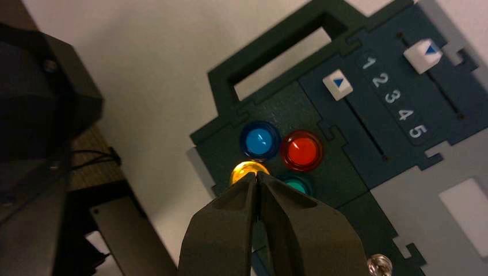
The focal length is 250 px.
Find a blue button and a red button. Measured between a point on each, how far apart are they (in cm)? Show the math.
Blue button: pixel (258, 139), depth ≈ 18.7 cm
Red button: pixel (302, 149), depth ≈ 18.0 cm
Offset across the image ≈ 3.3 cm
Depth offset = 18.7 - 18.0 = 0.7 cm
Distance = √(offset across the image² + depth offset²) = √(3.3² + 0.7²) = 3.4 cm
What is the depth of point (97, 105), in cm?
22.6
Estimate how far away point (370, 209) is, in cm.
17.8
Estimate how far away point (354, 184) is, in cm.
18.0
